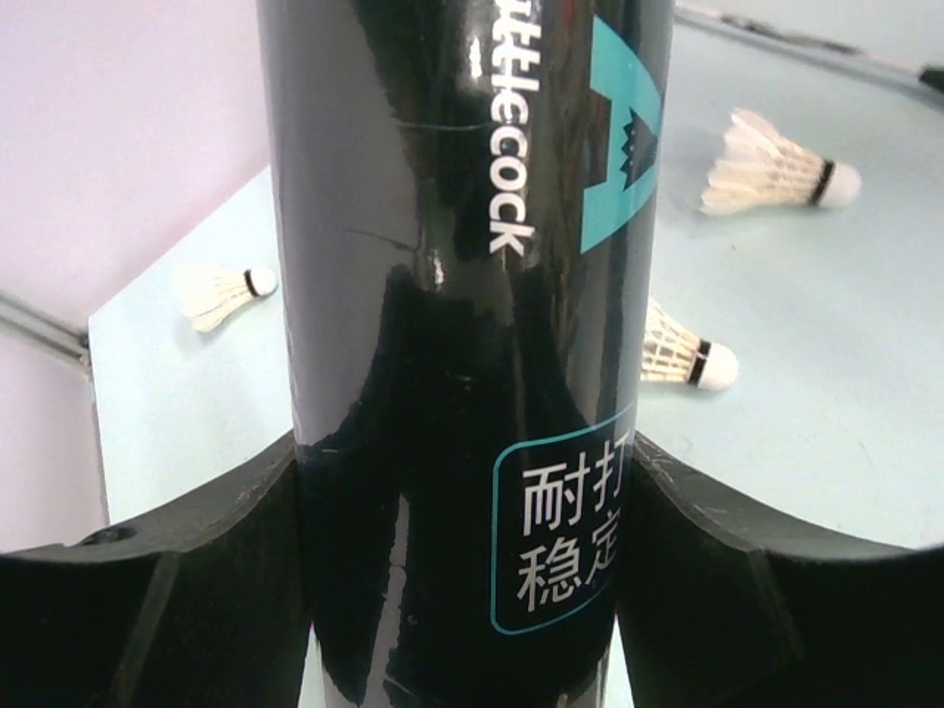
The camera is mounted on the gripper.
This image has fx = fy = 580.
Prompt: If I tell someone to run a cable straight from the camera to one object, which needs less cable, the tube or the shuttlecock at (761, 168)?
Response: the tube

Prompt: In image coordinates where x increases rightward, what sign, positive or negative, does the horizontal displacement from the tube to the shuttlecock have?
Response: positive

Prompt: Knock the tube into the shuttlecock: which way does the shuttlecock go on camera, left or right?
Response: right

